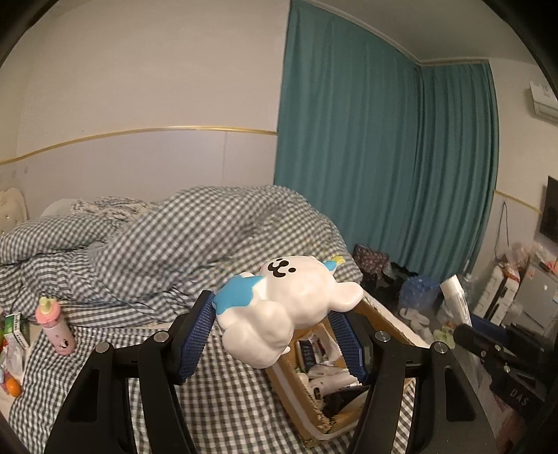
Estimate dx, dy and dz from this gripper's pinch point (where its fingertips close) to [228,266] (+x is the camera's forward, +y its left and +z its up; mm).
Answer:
(395, 105, -34)

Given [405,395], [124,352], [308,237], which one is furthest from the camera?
[308,237]

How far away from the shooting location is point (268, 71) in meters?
1.081

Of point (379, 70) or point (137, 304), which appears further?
point (379, 70)

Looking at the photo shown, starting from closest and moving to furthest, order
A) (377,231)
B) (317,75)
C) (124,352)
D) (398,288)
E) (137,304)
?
(124,352) → (137,304) → (317,75) → (398,288) → (377,231)

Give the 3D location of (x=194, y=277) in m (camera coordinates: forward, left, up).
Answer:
(0.501, 0.188, -0.094)

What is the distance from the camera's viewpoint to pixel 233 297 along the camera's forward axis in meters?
0.089

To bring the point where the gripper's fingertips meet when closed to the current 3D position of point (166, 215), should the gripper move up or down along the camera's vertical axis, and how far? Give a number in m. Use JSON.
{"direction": "up", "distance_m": 0.090}

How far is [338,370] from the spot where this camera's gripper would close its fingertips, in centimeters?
34.0

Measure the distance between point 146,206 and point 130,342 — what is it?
1.778 ft

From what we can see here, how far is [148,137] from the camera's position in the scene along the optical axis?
1.020 metres

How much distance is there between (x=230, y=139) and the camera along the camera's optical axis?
1.196 m

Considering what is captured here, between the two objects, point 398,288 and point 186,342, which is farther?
point 398,288

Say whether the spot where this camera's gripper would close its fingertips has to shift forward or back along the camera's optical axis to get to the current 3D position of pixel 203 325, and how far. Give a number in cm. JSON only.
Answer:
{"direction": "back", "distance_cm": 3.9}

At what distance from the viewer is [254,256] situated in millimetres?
551

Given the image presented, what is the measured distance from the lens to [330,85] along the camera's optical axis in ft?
4.152

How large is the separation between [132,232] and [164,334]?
453 mm

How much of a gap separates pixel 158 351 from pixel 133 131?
1.377 metres

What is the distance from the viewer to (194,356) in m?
0.077

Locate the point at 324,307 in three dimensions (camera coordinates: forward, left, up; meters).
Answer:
(0.089, -0.024, -0.030)

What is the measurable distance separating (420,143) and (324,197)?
132.3 centimetres

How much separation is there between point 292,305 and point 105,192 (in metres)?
1.438

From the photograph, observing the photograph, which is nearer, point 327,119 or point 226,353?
point 226,353

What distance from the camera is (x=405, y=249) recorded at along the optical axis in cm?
208.3

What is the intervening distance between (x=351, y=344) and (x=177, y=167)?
1.318 metres

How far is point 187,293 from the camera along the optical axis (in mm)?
505

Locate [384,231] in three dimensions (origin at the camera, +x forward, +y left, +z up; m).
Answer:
(2.007, -1.170, 0.086)
